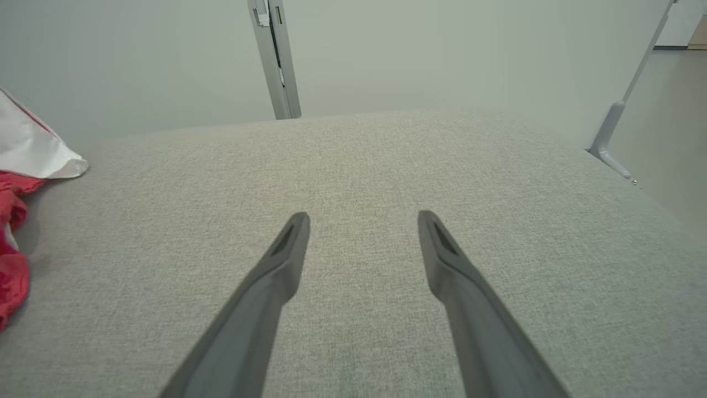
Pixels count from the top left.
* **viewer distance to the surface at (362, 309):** 17.9 cm.
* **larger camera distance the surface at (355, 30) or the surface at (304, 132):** The surface at (355, 30).
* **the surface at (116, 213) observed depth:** 25.5 cm.
